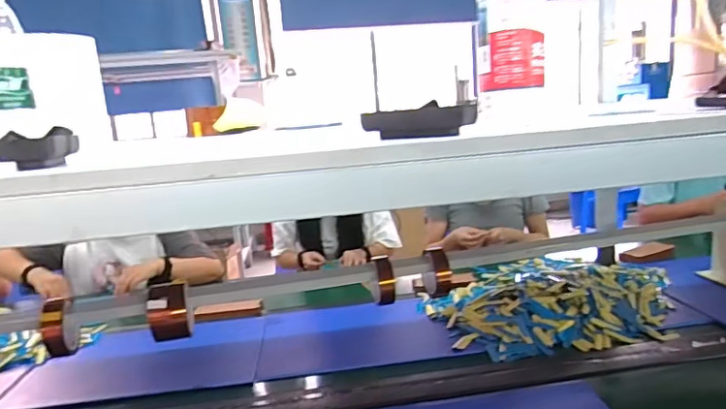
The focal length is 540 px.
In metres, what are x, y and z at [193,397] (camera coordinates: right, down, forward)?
(-0.311, 0.360, 1.005)

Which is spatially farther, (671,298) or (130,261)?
(130,261)

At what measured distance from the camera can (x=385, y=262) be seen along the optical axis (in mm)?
1086

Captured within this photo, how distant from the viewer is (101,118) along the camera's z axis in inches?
44.87

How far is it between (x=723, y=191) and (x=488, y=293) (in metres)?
1.231

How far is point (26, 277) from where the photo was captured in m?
1.580

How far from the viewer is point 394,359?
45.05 inches

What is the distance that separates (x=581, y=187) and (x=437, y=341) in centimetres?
77.3

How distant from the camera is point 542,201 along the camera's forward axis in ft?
6.261

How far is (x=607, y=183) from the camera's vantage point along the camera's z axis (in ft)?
1.501

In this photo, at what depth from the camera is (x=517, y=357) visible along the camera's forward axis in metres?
1.073

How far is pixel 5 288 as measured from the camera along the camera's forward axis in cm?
184.5

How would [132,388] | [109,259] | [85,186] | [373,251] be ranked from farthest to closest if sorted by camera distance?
[373,251] → [109,259] → [132,388] → [85,186]

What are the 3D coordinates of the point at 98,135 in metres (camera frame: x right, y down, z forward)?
(-0.540, -0.139, 1.149)

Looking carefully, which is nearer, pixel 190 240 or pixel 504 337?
pixel 504 337

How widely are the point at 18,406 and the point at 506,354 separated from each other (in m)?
0.953

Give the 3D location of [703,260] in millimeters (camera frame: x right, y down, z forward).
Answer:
(959, 159, 1487)

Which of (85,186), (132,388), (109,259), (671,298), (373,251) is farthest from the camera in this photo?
(373,251)

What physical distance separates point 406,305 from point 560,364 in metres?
0.470

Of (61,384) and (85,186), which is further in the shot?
(61,384)

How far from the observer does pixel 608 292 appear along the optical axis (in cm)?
126.9

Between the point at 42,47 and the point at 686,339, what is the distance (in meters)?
1.423

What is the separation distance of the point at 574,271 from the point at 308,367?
0.703 m
